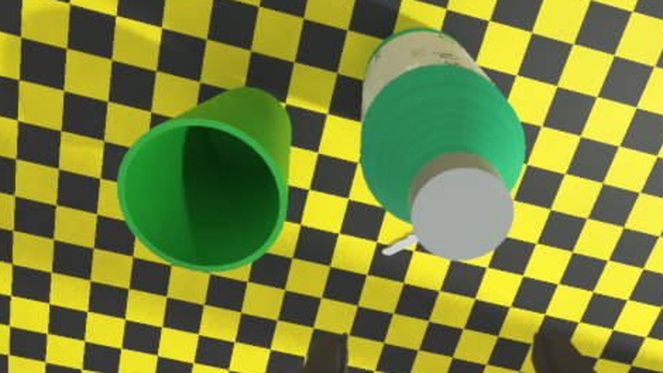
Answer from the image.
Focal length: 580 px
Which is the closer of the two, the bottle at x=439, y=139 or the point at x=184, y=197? The bottle at x=439, y=139, by the look of it.
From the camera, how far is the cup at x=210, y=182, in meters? That's 0.32 meters.
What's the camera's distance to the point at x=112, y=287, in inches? Roughly 15 inches from the viewpoint.
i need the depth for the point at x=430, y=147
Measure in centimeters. Estimated at 18 centimeters.
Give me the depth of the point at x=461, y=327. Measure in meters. About 0.38 meters from the camera.
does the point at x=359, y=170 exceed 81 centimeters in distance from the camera No.
